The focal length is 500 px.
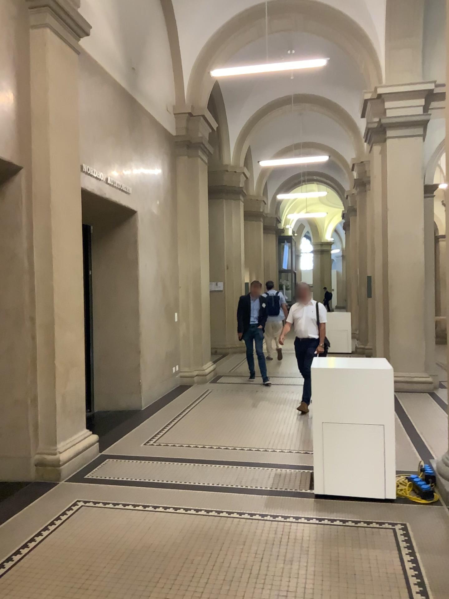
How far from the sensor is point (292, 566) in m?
2.90

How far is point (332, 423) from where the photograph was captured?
3830mm

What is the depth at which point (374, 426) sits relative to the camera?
374 centimetres

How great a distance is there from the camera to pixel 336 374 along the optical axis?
3.83 metres

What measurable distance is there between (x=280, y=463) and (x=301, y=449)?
41 centimetres

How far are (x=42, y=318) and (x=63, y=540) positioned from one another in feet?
6.06

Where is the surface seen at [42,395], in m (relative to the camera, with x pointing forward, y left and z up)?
(4.34, 1.57, -0.89)

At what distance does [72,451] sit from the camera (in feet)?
15.3

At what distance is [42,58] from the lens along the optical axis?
436 cm

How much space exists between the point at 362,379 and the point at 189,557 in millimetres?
1736

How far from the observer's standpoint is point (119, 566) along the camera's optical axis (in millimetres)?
2924

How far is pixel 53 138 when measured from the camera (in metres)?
4.39

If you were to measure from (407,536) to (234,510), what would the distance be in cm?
118

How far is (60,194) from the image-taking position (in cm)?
445

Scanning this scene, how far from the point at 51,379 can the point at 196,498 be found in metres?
1.63

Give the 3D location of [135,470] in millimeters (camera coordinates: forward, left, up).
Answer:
(4410, 775, -1563)

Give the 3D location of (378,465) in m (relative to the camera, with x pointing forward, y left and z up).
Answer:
(3.72, -1.16, -1.28)
